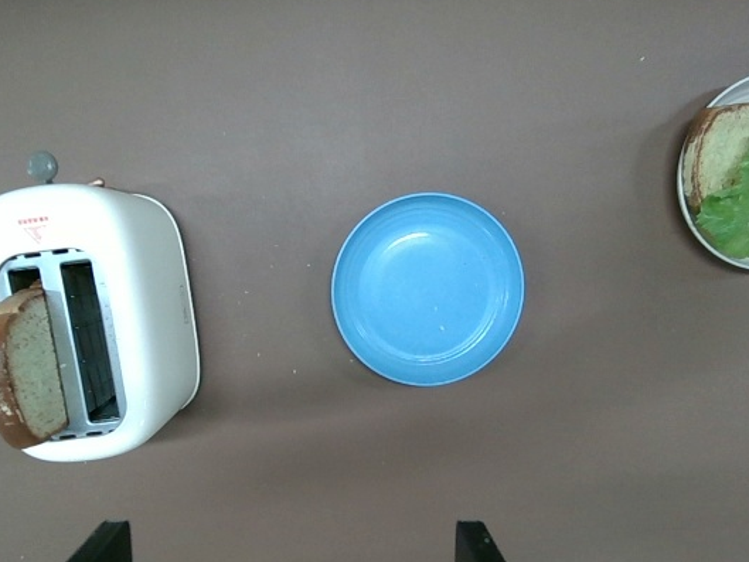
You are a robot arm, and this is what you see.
Would the toaster survive a crop that discards the left half of the image? no
If a hand at the photo's centre retreats from the toaster, does it go left or right? right
